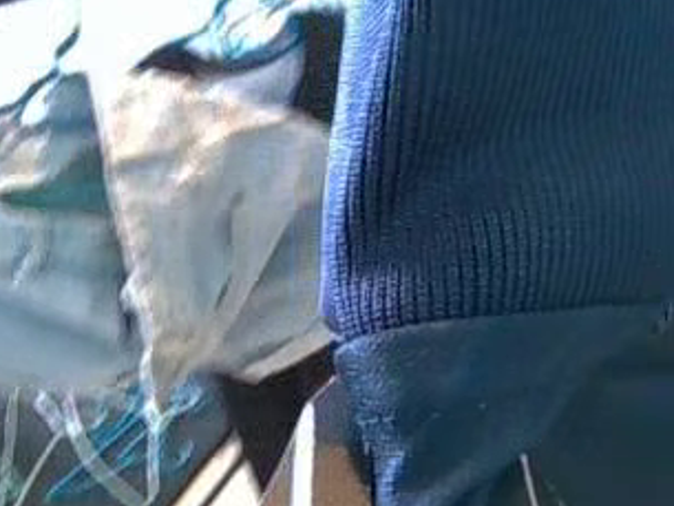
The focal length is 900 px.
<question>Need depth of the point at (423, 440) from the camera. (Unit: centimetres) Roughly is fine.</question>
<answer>It's 8 centimetres away.</answer>
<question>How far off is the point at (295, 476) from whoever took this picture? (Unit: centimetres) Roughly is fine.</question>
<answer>I'd say 8 centimetres.</answer>
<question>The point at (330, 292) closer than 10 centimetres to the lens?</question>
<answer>yep</answer>
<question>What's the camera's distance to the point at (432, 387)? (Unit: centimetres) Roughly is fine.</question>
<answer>I'd say 8 centimetres.</answer>
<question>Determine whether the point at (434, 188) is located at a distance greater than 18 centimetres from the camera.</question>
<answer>nope</answer>
